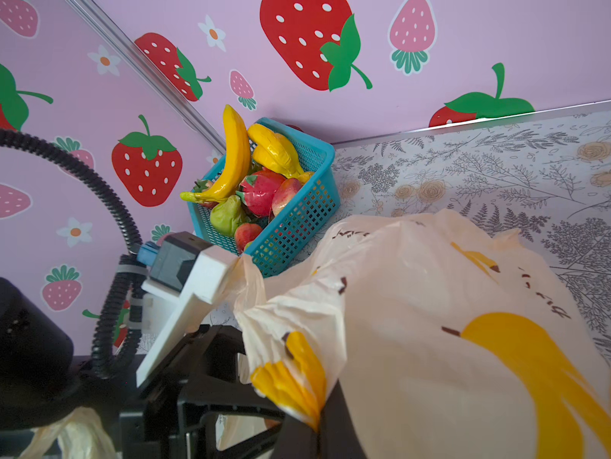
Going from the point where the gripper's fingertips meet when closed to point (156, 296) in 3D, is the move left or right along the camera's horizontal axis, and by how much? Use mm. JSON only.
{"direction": "left", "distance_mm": 102}

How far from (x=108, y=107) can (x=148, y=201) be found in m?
0.23

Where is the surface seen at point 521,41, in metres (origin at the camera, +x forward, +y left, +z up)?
(0.305, -0.274, 0.222)

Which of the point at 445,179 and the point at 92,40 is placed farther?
the point at 92,40

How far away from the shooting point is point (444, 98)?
407mm

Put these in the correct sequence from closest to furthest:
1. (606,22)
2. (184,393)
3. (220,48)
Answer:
(184,393) → (606,22) → (220,48)

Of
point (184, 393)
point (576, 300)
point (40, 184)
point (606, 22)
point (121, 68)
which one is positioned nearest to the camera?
point (184, 393)

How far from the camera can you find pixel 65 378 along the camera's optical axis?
176mm

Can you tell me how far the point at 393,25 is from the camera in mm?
362

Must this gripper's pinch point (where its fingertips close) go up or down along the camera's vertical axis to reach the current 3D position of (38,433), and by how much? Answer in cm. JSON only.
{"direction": "down", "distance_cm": 6.8}

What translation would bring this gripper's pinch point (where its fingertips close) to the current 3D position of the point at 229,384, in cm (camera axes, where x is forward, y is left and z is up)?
(7.1, 5.1, -4.3)

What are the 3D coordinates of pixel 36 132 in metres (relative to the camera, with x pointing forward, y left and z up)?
(0.580, 0.579, 0.196)

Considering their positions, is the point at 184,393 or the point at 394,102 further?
the point at 394,102

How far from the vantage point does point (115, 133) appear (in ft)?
2.22

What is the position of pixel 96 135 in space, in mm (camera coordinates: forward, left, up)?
(651, 509, 216)

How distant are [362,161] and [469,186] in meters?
0.20

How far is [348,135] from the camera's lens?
574 millimetres

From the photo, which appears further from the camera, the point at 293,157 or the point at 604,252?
the point at 293,157

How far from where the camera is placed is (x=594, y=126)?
0.28 meters

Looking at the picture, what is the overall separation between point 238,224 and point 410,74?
0.39 metres

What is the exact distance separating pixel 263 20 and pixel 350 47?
0.547 feet

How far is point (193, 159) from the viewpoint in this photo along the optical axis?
0.82m

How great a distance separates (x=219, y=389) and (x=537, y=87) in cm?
49.4

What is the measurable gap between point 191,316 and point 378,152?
0.42 meters

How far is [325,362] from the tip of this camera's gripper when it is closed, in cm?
1.6

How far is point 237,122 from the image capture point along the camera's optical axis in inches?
20.68

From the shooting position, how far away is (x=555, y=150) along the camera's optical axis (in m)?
0.30
